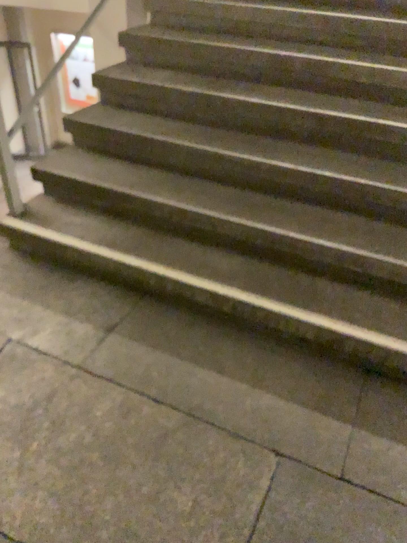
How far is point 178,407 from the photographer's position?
1557 mm

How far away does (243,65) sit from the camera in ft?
8.03

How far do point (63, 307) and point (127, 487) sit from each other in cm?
86

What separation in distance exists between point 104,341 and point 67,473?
21.4 inches

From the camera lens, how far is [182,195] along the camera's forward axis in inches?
83.6

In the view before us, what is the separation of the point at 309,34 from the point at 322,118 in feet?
2.17

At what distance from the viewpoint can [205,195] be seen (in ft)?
6.98

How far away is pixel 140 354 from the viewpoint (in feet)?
5.74

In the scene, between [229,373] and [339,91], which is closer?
[229,373]

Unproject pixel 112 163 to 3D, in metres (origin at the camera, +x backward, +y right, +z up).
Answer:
(-2.39, -0.47, 0.53)

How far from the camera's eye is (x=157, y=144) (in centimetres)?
227

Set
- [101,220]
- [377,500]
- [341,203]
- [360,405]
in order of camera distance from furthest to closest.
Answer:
1. [101,220]
2. [341,203]
3. [360,405]
4. [377,500]

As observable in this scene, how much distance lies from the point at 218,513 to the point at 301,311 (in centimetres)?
77

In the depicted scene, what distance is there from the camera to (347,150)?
2.16 m

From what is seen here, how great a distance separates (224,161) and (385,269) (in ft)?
2.86

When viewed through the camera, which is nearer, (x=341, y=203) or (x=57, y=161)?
(x=341, y=203)

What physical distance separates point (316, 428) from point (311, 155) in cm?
124

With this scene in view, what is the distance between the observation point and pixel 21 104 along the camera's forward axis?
2.10 metres

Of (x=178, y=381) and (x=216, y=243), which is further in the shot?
(x=216, y=243)

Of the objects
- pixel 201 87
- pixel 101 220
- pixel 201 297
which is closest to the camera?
pixel 201 297

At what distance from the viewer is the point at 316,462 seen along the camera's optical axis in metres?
1.41

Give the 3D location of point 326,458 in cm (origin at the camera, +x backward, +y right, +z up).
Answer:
(-142, 38, -60)

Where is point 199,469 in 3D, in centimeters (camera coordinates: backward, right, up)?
(-138, -1, -61)
